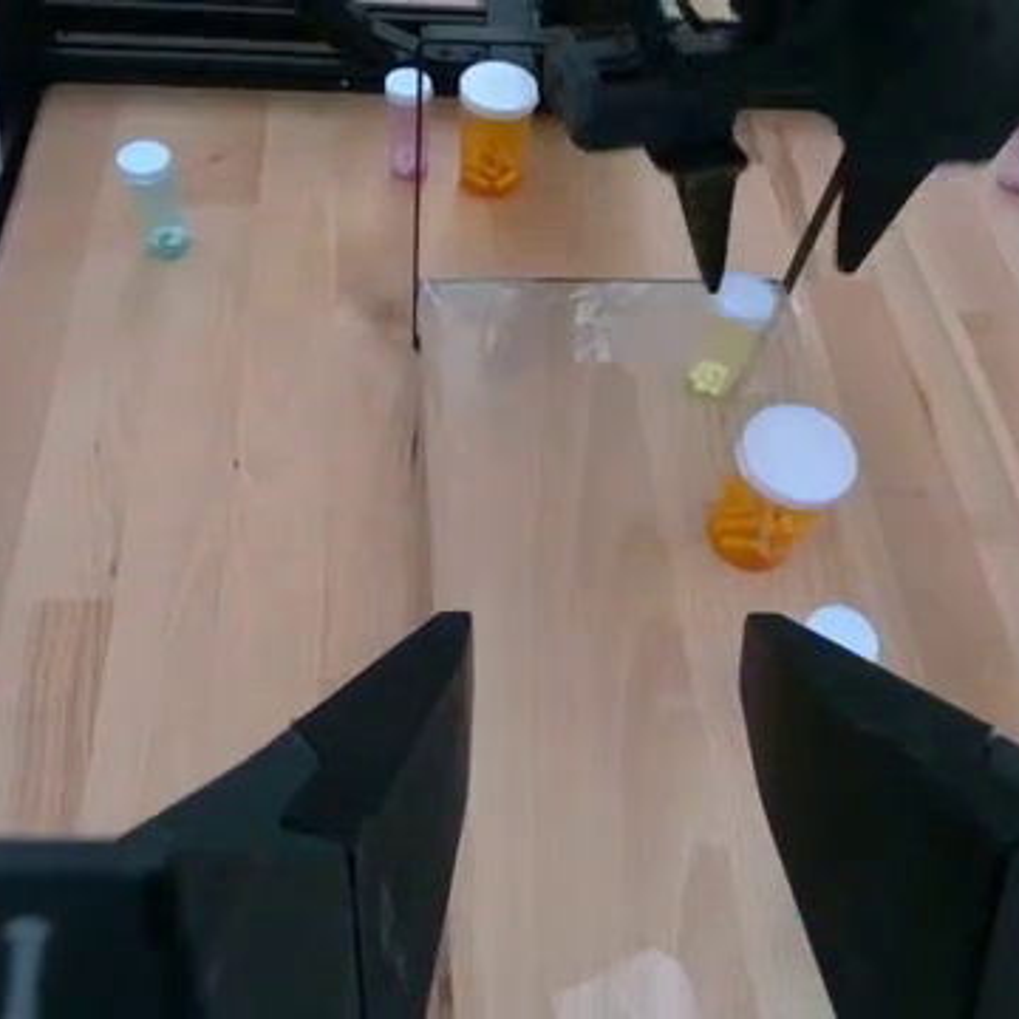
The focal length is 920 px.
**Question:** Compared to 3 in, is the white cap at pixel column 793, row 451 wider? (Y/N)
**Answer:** N

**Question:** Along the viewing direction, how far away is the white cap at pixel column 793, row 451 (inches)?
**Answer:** 14.1 in

